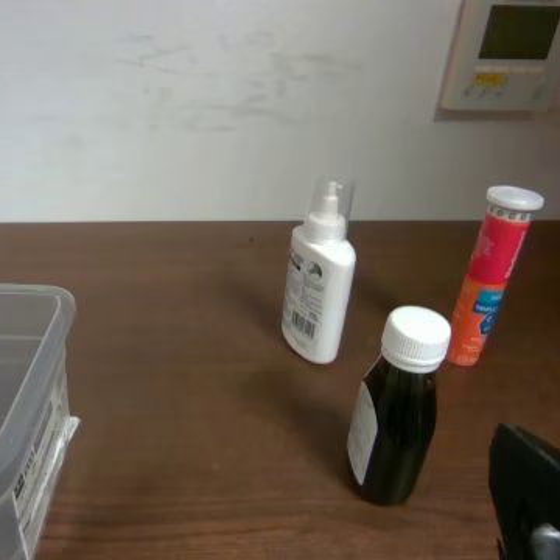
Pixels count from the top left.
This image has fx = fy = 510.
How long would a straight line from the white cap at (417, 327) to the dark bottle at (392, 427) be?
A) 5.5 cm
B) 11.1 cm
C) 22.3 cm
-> A
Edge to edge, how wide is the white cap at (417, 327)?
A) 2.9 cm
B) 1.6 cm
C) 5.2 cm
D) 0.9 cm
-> A
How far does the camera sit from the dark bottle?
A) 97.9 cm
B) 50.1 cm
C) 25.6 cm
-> C
